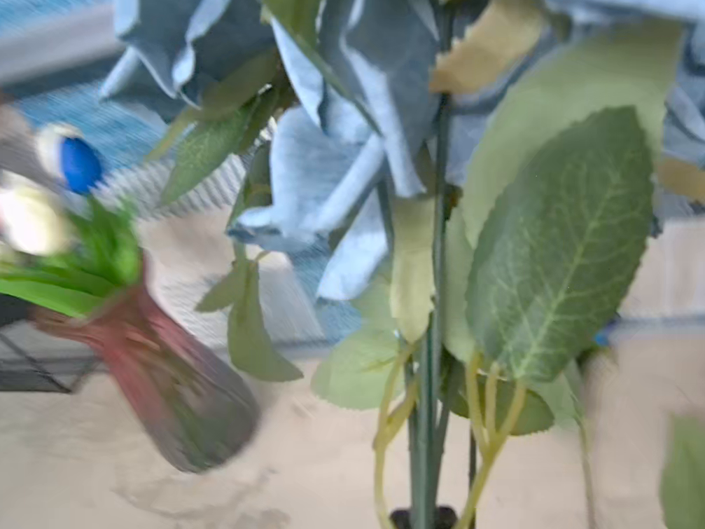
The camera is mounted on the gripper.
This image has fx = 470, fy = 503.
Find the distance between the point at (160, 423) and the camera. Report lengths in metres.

0.497 m, roughly.

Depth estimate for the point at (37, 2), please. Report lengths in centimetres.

45.7 cm or so.

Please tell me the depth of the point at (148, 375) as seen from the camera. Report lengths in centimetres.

About 47.3 cm from the camera.

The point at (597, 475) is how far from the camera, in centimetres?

I'd say 36.6 cm.

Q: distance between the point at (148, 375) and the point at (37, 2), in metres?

That's roughly 0.319 m.

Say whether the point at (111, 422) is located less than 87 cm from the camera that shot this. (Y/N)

Y.

